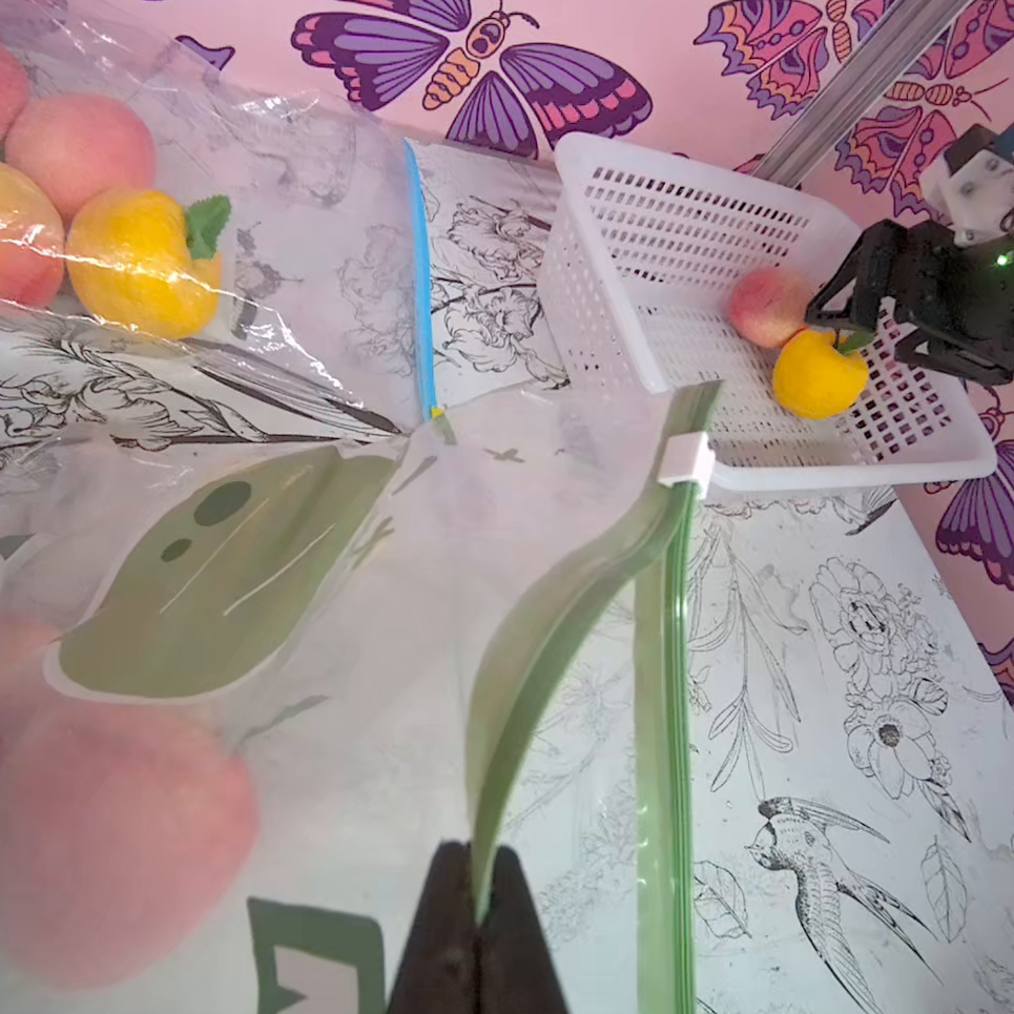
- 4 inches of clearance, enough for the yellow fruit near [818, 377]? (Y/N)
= Y
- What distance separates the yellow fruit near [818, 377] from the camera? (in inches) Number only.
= 23.1
